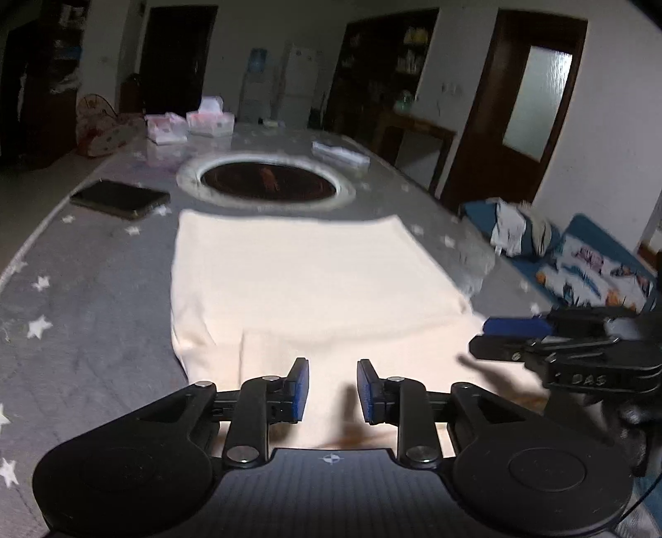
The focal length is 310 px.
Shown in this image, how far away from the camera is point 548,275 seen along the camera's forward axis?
45.92 inches

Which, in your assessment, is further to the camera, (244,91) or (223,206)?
(244,91)

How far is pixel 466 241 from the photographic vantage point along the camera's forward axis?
18.51 inches

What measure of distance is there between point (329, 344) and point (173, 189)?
355 mm

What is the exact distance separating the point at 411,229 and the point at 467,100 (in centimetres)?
241.2

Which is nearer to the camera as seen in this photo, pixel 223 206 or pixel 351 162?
pixel 223 206

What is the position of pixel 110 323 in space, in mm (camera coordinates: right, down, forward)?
(-171, 25, 190)

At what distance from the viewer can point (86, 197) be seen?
31.8 centimetres

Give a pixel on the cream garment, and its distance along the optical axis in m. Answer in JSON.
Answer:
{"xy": [306, 286], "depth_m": 0.271}

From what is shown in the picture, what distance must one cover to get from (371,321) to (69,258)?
311 millimetres

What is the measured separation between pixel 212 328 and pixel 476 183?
2729 millimetres

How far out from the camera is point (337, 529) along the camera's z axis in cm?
4.1

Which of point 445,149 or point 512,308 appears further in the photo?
point 445,149

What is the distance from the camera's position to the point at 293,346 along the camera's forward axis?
0.660 ft

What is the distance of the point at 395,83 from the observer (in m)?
2.93

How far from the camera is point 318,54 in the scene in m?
3.51

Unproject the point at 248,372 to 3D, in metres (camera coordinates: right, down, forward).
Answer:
(-0.049, 0.048, 0.170)

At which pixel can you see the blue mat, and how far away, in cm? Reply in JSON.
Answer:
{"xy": [585, 229], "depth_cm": 124.9}

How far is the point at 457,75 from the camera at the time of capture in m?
2.06
